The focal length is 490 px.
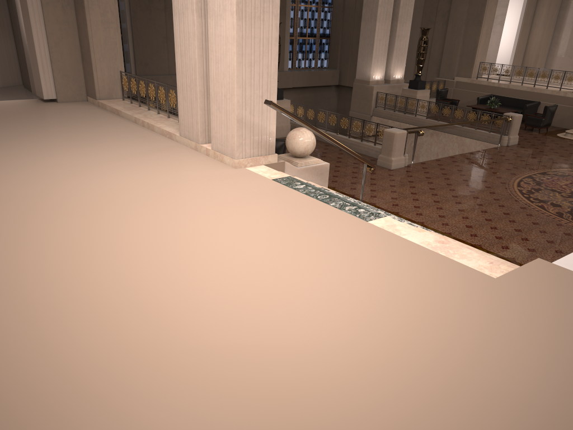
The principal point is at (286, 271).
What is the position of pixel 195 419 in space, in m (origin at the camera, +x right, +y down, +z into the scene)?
(-0.50, 0.81, 2.70)

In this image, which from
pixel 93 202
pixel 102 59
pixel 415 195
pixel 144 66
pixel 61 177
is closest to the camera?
pixel 93 202

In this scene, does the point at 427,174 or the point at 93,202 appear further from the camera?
the point at 427,174

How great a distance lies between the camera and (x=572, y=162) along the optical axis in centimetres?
1230

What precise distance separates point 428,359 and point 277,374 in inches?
40.2

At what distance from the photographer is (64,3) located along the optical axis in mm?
10504

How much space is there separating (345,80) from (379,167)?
48.4ft

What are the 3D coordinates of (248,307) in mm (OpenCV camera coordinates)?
(-292, 270, 3760)

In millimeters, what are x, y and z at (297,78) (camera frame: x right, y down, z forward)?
(529, -8911, 22715)

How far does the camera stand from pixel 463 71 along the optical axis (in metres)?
19.2

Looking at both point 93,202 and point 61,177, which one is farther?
point 61,177

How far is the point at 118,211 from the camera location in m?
5.39

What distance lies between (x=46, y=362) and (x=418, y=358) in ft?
7.84

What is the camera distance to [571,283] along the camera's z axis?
434 cm

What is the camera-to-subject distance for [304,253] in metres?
4.64

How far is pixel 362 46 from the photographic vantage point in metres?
16.6

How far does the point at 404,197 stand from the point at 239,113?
3.90 metres

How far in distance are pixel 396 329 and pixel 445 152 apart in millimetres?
12883

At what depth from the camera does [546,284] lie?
4.31 metres

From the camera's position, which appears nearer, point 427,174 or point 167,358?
point 167,358

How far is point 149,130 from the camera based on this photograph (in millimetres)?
9082

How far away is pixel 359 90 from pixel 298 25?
7.75 meters

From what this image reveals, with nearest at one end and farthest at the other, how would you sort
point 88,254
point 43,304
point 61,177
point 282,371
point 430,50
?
point 282,371, point 43,304, point 88,254, point 61,177, point 430,50
